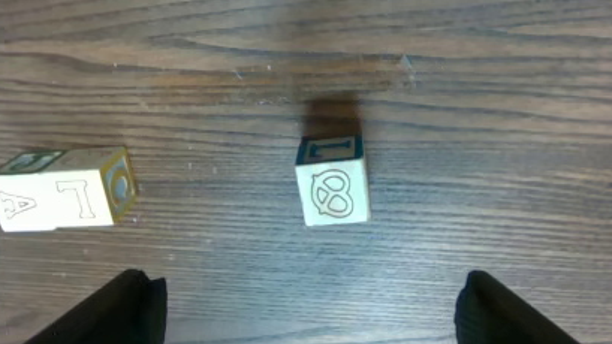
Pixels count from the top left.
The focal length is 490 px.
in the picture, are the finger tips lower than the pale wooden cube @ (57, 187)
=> Yep
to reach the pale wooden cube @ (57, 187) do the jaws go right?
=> Nope
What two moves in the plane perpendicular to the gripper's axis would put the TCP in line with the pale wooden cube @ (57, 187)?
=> Left 0.109 metres, then down 0.052 metres
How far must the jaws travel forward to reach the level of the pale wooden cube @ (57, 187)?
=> 0.119 metres
